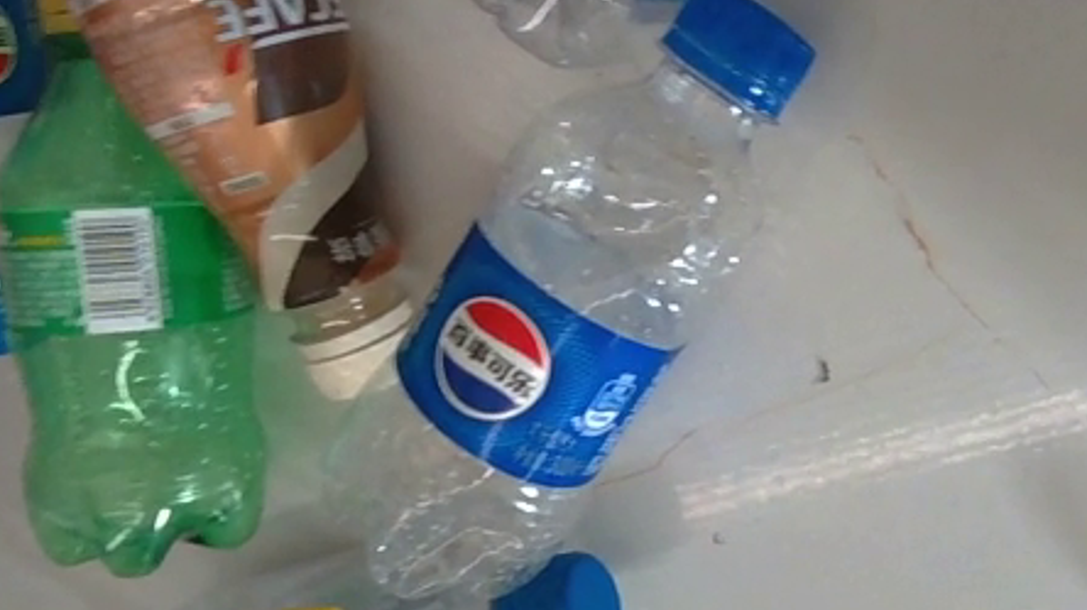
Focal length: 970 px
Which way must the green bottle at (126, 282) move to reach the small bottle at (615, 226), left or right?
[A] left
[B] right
[B] right
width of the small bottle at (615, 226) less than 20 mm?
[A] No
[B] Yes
[A] No
